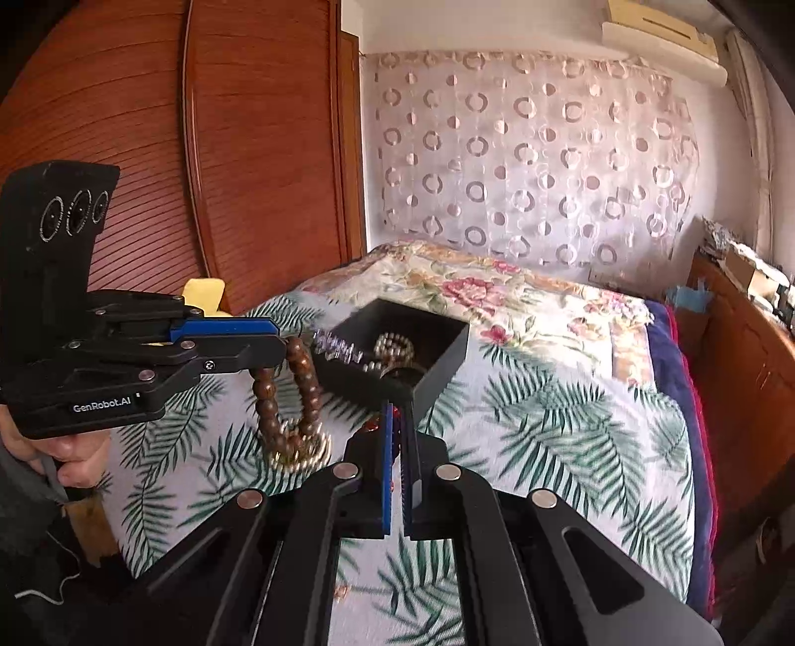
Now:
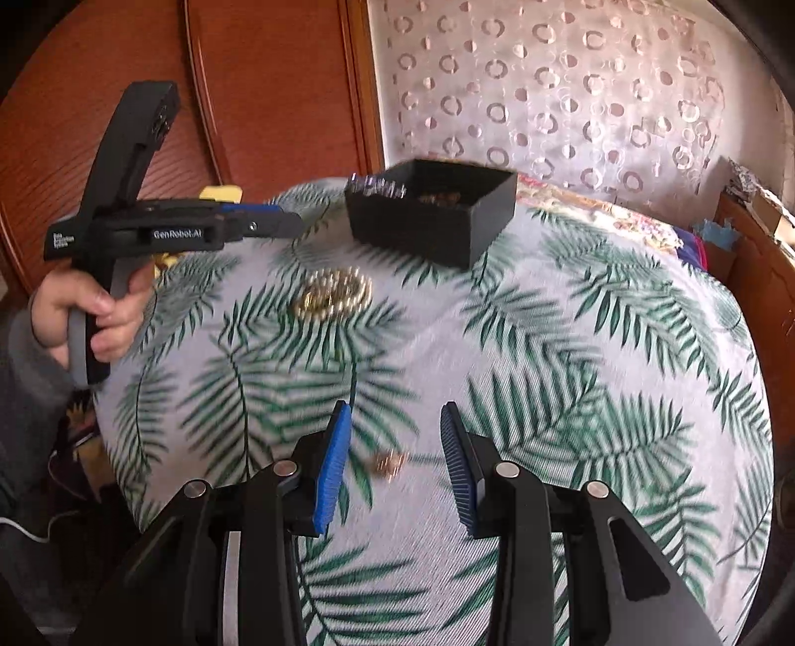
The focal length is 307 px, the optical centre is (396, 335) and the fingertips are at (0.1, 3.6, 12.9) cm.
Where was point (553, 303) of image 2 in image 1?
[482, 462]
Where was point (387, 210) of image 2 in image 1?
[344, 374]
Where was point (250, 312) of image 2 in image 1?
[233, 451]
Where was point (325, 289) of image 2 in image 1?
[292, 443]
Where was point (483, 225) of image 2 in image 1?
[428, 390]
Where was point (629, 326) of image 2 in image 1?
[552, 476]
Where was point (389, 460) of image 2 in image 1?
[337, 589]
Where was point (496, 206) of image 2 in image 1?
[445, 361]
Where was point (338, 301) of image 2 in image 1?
[302, 459]
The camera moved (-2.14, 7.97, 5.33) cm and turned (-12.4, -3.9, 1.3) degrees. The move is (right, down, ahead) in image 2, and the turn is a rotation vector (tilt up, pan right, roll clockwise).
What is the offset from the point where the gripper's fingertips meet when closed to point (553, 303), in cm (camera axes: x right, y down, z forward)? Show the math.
Match in image 1: (482, 462)
Lens distortion: too large to triangulate
Depth by eye: about 20.7 cm
Right of the camera: about 11.7 cm
Down from the camera: about -2.4 cm
Offset = (right, down, depth) - fingertips = (11.7, -2.4, 20.7) - (0.1, 3.6, 12.9) = (11.6, -6.0, 7.8) cm
Between the fingers? no
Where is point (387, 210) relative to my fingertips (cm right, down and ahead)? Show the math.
Match in image 1: (344, 374)
Lens distortion: too large to triangulate
Depth by eye: about 24.3 cm
Right of the camera: about -0.7 cm
Down from the camera: about -10.5 cm
Offset = (right, down, depth) - fingertips = (-0.7, -10.5, 24.3) - (0.1, 3.6, 12.9) = (-0.8, -14.1, 11.4) cm
Between the fingers? no
